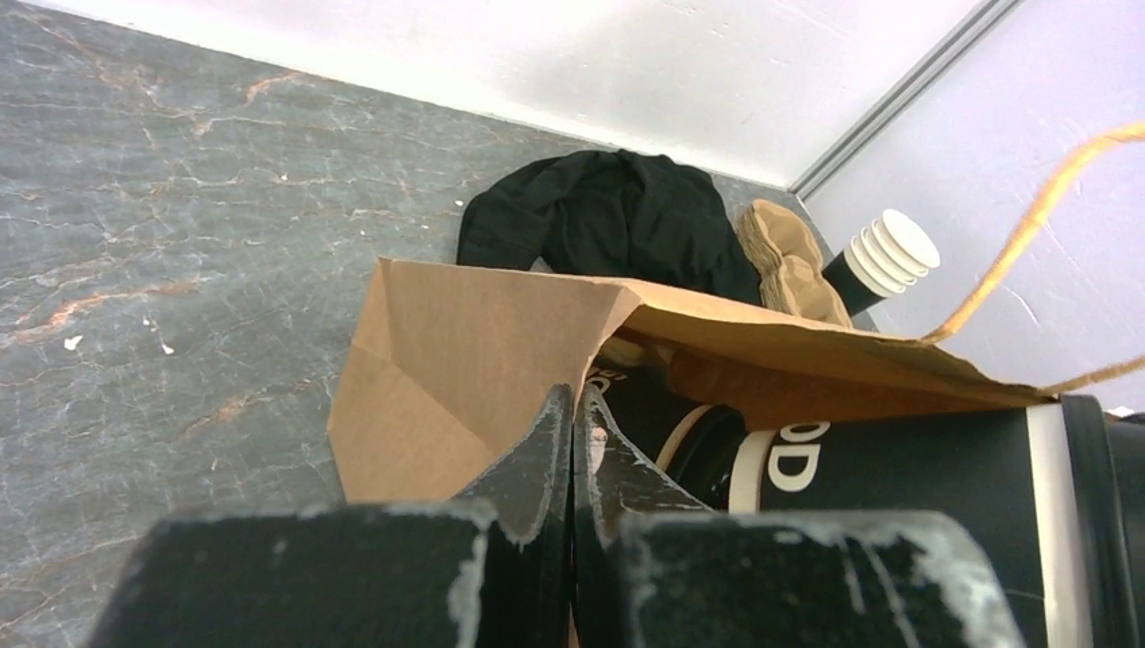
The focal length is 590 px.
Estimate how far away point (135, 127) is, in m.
0.453
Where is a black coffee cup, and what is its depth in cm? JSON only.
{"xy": [1032, 471], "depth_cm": 16.6}
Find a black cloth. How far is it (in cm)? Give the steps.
Pixel: (617, 215)
Endpoints: (475, 198), (733, 233)
Apparent span = sqrt((733 - 475)^2 + (233 - 198)^2) = 260 px
Real span: about 28.2 cm
Distance from the camera = focal length * real span / apparent span = 590 * 28.2 / 260 = 64.0 cm
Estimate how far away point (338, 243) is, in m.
0.486
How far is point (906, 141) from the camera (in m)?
0.887
